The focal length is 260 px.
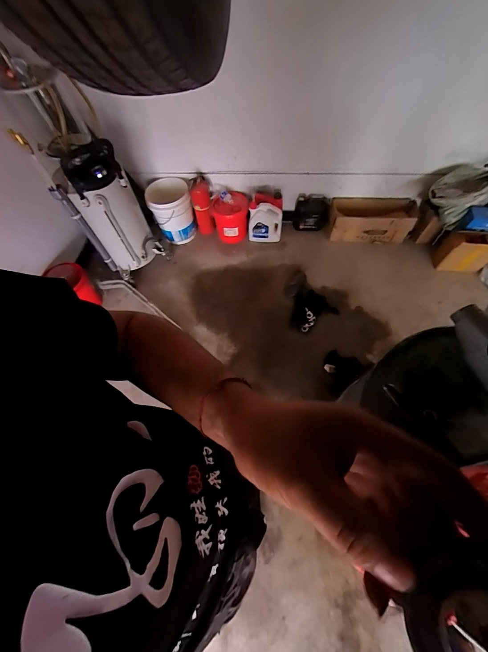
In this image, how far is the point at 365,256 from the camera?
6.366ft

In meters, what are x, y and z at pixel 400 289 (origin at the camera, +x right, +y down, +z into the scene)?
(1.109, -0.260, 1.842)

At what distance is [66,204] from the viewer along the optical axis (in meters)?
1.293

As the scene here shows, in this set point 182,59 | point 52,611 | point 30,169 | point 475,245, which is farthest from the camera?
point 475,245

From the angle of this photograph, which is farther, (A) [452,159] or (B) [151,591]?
(A) [452,159]

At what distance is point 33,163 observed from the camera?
1.117 metres

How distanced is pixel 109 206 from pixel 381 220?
5.680 feet

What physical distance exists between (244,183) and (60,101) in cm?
108.9

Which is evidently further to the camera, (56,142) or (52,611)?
(56,142)

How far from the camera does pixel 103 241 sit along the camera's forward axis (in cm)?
151.2

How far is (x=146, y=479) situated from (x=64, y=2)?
40.1cm

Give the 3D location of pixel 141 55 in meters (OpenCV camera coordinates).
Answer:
(-0.103, -0.271, 0.262)

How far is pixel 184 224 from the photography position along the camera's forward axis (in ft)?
5.934

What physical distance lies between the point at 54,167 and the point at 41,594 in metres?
1.544

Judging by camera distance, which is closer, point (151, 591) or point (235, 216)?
point (151, 591)

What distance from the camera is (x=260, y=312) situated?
171.9 centimetres

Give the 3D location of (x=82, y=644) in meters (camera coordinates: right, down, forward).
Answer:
(-0.093, 0.182, 0.150)

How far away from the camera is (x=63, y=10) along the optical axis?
0.689 ft

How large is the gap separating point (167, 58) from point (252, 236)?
168.5cm

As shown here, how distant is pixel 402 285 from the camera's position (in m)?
1.844

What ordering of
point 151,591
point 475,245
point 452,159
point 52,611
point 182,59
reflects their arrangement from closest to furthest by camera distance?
1. point 52,611
2. point 151,591
3. point 182,59
4. point 475,245
5. point 452,159

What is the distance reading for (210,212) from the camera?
5.820 feet

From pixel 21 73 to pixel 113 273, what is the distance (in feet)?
3.367
